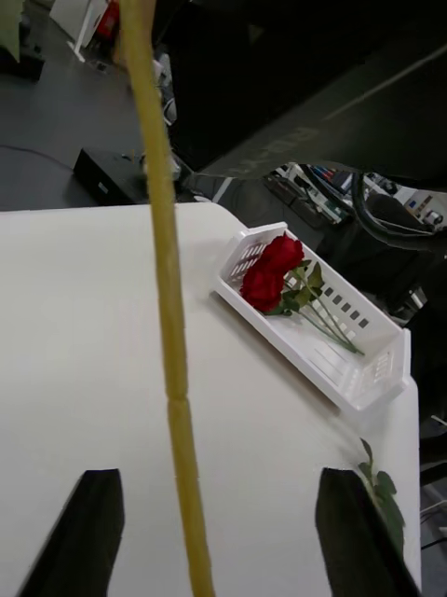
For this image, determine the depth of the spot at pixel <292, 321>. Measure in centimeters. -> About 74.5 cm
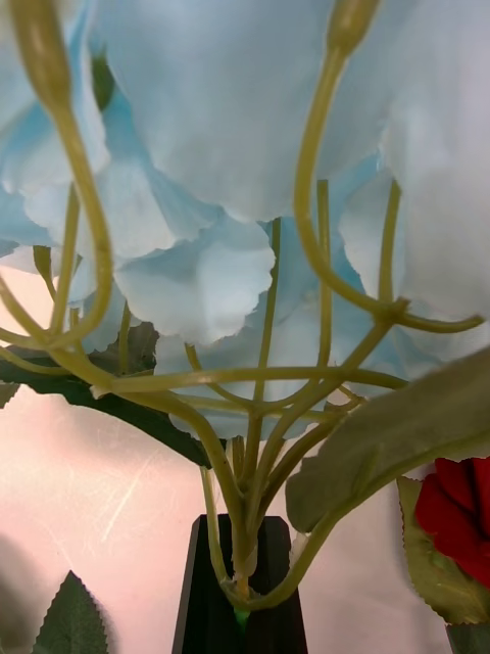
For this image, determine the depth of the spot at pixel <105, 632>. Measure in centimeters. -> About 17.4 cm
